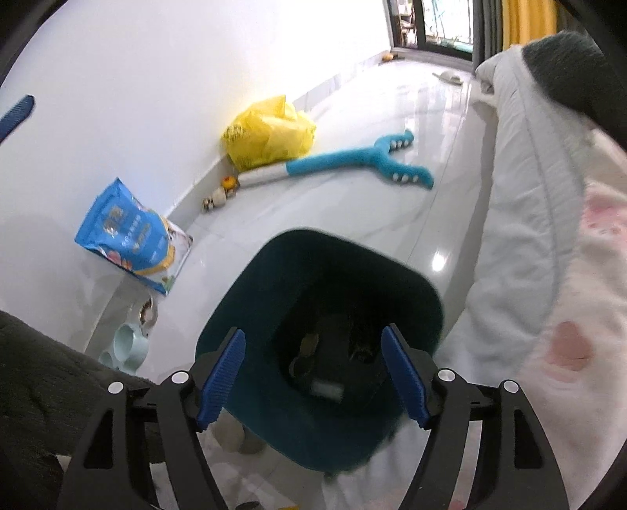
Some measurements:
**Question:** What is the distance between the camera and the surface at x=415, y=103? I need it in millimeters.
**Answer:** around 872 mm

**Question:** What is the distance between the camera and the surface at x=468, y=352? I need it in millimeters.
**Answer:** around 171 mm

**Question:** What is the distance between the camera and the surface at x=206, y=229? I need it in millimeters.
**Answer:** around 745 mm

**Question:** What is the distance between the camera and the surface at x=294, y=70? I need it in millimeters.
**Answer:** around 814 mm

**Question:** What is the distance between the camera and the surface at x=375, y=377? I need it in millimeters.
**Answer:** around 396 mm

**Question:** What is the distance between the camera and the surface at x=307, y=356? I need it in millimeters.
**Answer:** around 453 mm

